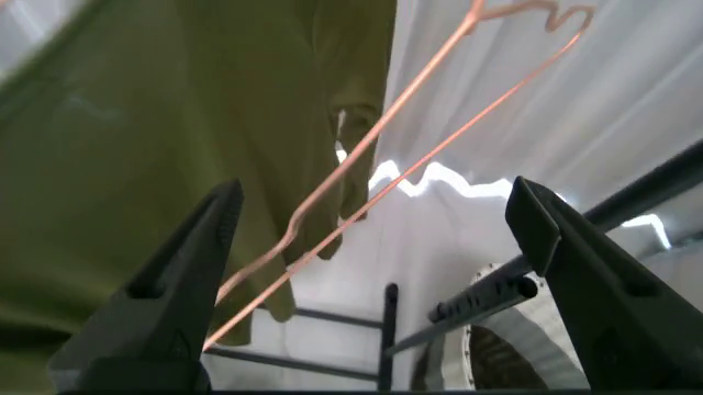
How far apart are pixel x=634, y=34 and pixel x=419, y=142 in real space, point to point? 0.597 m
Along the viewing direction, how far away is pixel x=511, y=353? 0.951 m
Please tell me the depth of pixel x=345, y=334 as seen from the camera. 1.061 m
